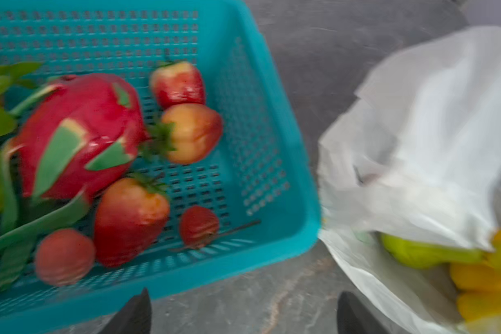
[request] To come in line with the gripper, should the basket located at column 86, row 29 be moved right or left in this photo?
[reply] Right
[request] What lateral direction should the gripper take to retreat from the strawberry located at column 176, row 80?
[reply] Right
[request] Which way does the basket located at column 86, row 29 have to go in the picture to reach the strawberry located at column 176, row 80? Up or down?
[reply] Down
